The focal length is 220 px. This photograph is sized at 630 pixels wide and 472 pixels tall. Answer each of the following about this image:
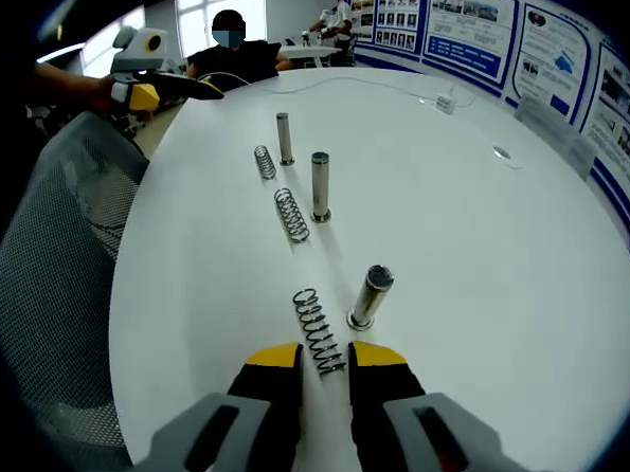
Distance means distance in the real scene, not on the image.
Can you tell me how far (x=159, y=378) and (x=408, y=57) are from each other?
3.39 metres

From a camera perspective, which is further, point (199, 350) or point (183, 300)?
point (183, 300)

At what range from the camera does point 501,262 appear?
0.15 metres

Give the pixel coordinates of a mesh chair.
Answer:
(59,293)

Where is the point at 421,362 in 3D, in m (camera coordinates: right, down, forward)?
(0.065, 0.078, 0.109)

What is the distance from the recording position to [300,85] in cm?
47.2

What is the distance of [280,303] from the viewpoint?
139 millimetres

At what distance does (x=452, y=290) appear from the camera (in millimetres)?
138

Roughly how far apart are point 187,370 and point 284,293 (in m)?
0.09

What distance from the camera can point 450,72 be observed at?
1.60 metres

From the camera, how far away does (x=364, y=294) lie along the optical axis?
93 mm

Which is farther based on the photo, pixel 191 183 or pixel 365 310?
pixel 191 183

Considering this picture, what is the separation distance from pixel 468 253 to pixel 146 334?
267 millimetres

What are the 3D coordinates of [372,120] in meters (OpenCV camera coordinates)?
(0.090, -0.187, 0.316)

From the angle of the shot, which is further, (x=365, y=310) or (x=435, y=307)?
(x=435, y=307)

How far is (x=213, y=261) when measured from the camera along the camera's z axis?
15.9 cm

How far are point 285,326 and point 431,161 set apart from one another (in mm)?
251

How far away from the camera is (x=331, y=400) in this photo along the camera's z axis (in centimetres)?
10.0
